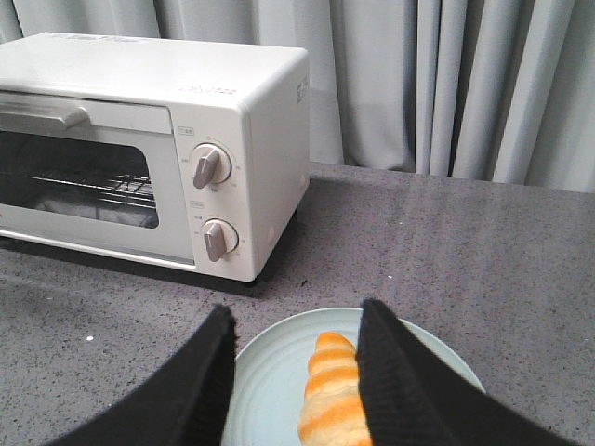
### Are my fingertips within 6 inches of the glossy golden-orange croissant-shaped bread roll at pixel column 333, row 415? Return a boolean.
false

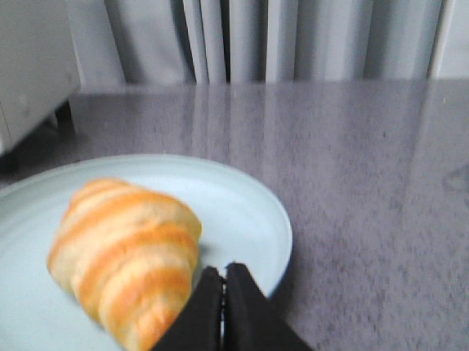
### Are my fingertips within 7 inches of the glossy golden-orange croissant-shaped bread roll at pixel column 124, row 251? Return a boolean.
true

